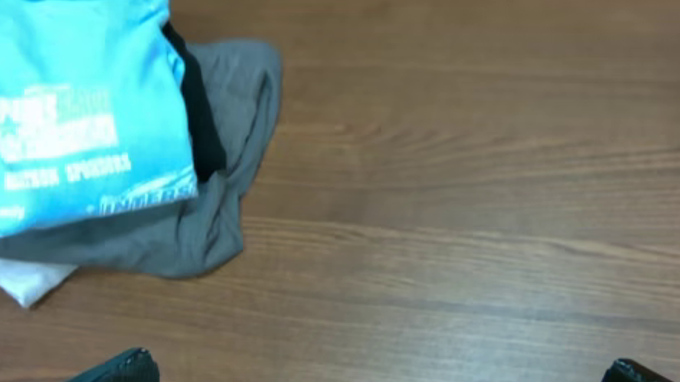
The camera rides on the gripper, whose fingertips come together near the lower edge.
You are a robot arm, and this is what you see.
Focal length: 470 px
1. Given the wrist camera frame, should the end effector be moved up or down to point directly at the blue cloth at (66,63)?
Up.
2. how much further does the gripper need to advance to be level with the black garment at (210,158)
33.3 centimetres.
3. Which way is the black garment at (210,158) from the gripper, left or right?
Left.
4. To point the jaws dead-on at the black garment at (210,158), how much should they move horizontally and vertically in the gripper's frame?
Left by 15.8 centimetres / down by 7.2 centimetres.
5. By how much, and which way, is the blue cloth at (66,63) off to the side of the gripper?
Left by 24.9 centimetres.
